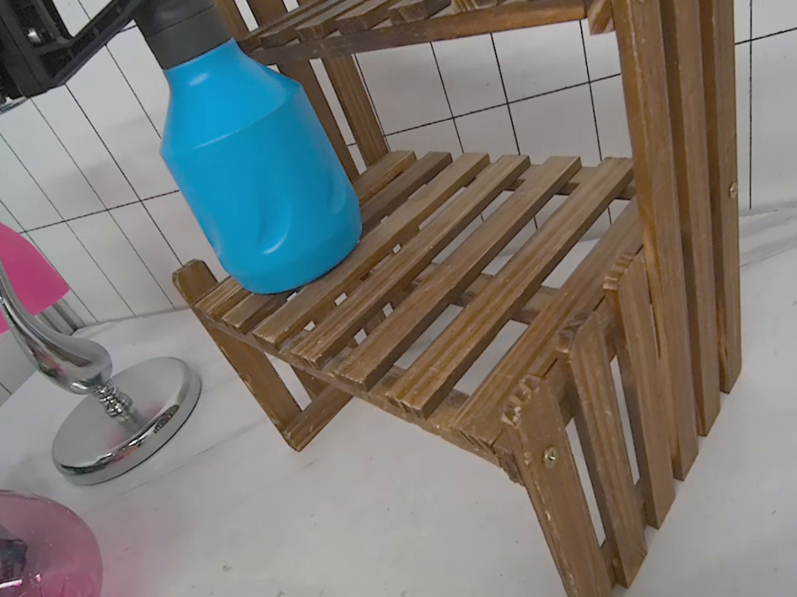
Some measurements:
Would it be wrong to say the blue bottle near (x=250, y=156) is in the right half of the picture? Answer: yes
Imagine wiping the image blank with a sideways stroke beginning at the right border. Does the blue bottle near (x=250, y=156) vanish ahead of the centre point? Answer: no
